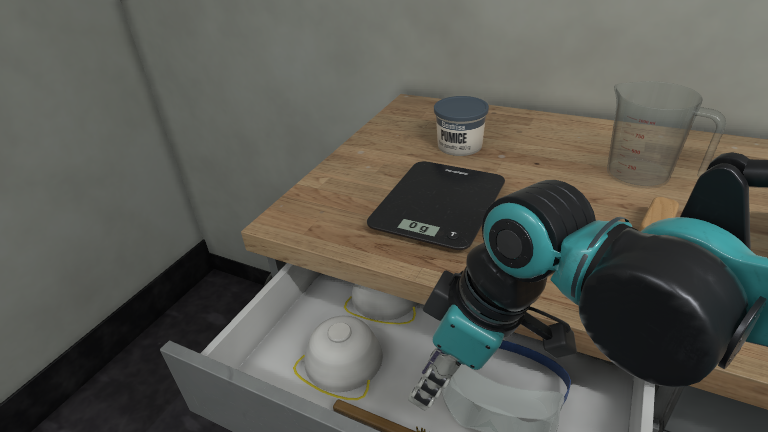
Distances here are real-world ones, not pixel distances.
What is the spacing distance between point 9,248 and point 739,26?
1.81 m

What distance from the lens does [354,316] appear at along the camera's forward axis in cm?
82.5

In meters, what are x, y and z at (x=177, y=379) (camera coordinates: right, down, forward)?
(-0.291, 0.230, 0.685)

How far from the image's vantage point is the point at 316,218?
2.643 ft

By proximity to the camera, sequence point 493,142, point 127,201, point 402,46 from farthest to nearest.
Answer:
1. point 127,201
2. point 402,46
3. point 493,142

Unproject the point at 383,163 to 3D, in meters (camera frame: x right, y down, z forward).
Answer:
(-0.001, -0.102, 0.944)

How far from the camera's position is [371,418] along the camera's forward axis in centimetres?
65.6

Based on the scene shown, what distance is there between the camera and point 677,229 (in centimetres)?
30.6

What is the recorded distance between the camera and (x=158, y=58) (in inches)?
61.78

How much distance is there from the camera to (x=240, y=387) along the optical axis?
0.60m

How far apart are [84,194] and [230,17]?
0.73 metres

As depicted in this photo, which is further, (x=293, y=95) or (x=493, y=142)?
(x=293, y=95)

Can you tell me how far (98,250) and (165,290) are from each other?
34.9cm

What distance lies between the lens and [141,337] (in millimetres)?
1828

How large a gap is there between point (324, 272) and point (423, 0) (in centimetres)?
68.5

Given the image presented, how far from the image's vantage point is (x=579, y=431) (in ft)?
2.09

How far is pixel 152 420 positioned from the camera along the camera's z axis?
154.0 centimetres

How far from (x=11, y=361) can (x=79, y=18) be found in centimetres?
102.7

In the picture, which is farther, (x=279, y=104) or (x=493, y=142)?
(x=279, y=104)

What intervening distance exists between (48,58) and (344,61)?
83.8 cm

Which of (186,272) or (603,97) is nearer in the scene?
(603,97)

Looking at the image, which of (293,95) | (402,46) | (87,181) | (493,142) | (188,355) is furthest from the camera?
(87,181)

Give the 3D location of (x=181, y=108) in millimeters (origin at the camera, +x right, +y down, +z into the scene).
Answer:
(-687, -365, 1652)
